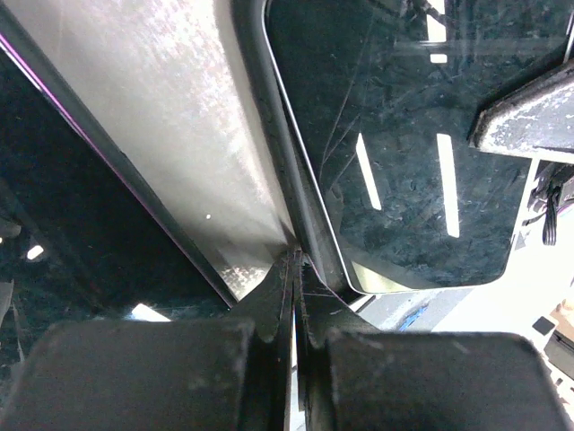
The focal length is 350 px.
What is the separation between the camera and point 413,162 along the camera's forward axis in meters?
0.113

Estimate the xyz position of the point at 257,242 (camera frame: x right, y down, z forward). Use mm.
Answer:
(-13, 10, 136)

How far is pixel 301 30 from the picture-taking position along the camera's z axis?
0.088 metres

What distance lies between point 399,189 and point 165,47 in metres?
0.084

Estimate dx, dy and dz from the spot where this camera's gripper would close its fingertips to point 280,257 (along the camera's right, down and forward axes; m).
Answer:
(-0.005, -0.003, -0.013)

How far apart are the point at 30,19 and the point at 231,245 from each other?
3.30 inches

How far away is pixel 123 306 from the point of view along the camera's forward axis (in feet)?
0.353

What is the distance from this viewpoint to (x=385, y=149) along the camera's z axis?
11.0 centimetres

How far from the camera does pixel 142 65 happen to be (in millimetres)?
83

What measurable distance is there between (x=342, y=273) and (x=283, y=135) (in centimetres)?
8.9

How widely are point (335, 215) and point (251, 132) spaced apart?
0.047 metres

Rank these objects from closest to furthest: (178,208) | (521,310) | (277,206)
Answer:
(178,208), (277,206), (521,310)

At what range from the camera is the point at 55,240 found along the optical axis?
0.086 m

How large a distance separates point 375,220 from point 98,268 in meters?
0.094

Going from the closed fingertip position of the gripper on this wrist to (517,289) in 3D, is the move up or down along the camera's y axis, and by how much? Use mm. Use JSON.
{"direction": "down", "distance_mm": 69}

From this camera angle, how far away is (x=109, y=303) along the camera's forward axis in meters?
0.104

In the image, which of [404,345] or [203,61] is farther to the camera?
[203,61]

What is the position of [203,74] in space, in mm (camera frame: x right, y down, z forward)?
(-23, -37, 92)

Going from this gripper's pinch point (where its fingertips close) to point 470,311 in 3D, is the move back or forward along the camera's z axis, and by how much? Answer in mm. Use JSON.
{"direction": "forward", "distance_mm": 195}

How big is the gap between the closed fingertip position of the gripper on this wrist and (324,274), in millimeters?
24

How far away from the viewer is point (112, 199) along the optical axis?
90mm

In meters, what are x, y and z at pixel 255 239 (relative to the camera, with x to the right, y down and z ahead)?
(-0.014, 0.009, 0.134)

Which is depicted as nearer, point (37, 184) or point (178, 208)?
point (37, 184)

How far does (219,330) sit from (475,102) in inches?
3.81

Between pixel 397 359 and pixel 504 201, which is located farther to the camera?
pixel 504 201

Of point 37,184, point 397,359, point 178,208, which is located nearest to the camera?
point 397,359

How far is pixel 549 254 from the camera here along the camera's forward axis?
411 mm
